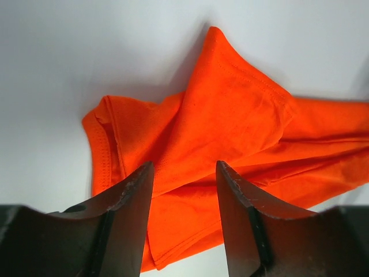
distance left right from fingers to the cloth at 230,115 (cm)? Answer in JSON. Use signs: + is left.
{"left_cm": -4.5}
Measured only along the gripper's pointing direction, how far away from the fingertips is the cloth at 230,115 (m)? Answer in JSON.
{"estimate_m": 0.077}
